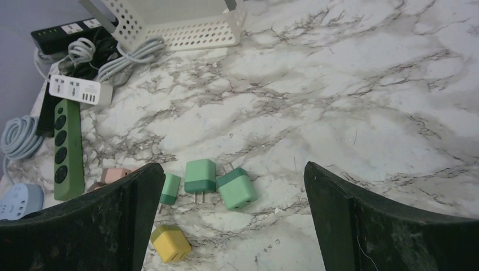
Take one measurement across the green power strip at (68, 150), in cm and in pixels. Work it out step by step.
Physical size ~ 5.5 cm
Edge pixels: (54, 150), (81, 150)
Size in pixels = 81 - 54 = 27 px
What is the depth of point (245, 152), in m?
0.364
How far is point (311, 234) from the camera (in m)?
0.290
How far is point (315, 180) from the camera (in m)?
0.127
